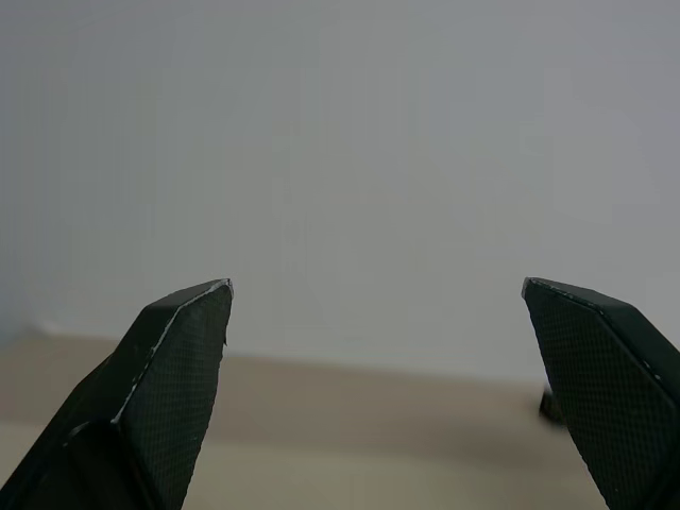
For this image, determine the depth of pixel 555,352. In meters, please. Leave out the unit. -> 0.088
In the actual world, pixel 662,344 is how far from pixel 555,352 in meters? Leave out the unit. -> 0.024
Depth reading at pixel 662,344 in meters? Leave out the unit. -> 0.066
